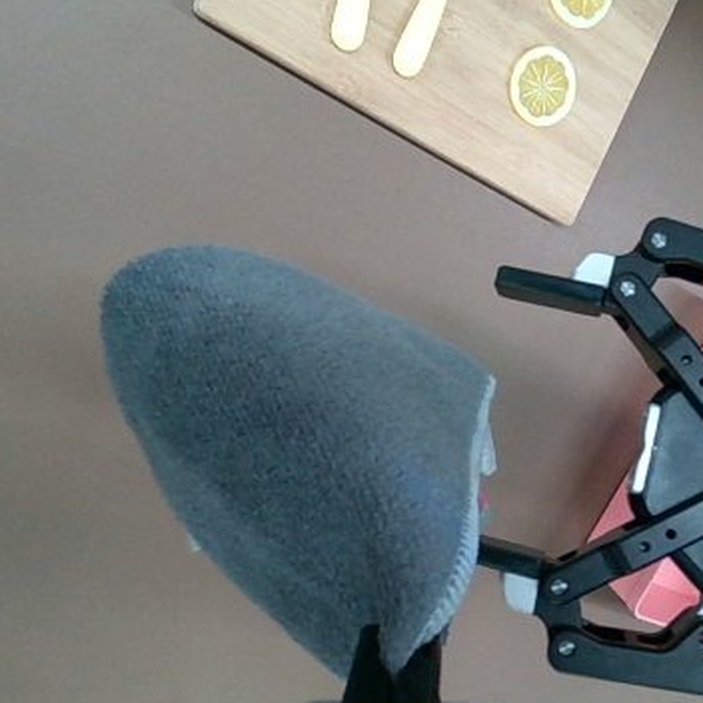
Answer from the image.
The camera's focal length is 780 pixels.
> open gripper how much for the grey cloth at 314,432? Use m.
Around 0.070 m, I'd say.
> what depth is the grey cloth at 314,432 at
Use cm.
Its depth is about 16.2 cm.
